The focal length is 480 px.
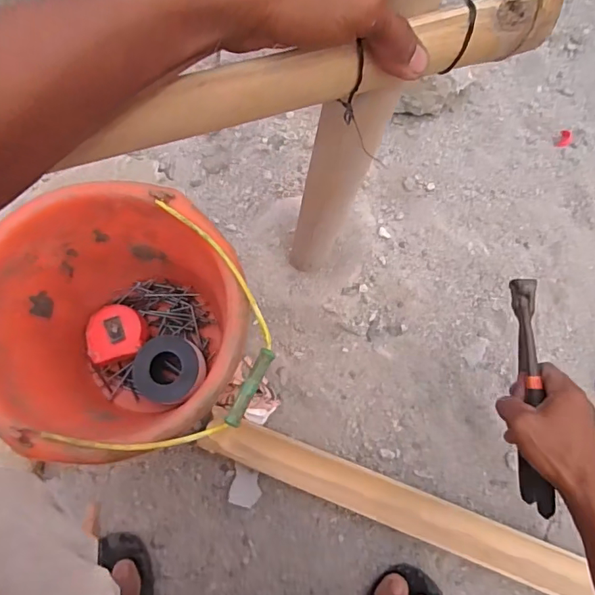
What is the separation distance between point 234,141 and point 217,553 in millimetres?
571

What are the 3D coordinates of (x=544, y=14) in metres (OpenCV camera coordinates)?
(0.144, -0.164, 0.280)

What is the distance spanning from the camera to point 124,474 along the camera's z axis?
24.42 inches

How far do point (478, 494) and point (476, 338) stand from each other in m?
0.192

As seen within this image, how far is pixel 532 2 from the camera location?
274 mm

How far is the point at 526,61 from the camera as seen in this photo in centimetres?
75.7

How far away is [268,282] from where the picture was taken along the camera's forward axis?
2.157 ft

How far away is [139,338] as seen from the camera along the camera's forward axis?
619 mm

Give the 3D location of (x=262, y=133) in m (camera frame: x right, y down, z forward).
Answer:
(-0.053, -0.249, 0.725)

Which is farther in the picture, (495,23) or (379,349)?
(379,349)

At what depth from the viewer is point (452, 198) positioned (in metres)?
0.682

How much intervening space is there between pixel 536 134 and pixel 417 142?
0.177 meters

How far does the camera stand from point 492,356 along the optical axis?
625 mm

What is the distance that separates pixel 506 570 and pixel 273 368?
359mm

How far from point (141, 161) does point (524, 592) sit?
0.747 metres

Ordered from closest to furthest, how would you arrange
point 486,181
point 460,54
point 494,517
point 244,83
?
1. point 244,83
2. point 460,54
3. point 494,517
4. point 486,181

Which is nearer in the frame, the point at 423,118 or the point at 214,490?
the point at 214,490

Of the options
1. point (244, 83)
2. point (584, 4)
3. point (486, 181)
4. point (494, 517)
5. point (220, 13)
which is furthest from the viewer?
point (584, 4)

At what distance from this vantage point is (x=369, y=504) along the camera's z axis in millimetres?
581

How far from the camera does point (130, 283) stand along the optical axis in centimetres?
66.4

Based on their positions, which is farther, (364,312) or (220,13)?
(364,312)

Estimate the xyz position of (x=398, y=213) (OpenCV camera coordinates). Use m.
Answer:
(0.145, -0.122, 0.693)

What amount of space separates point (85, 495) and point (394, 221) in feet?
1.806
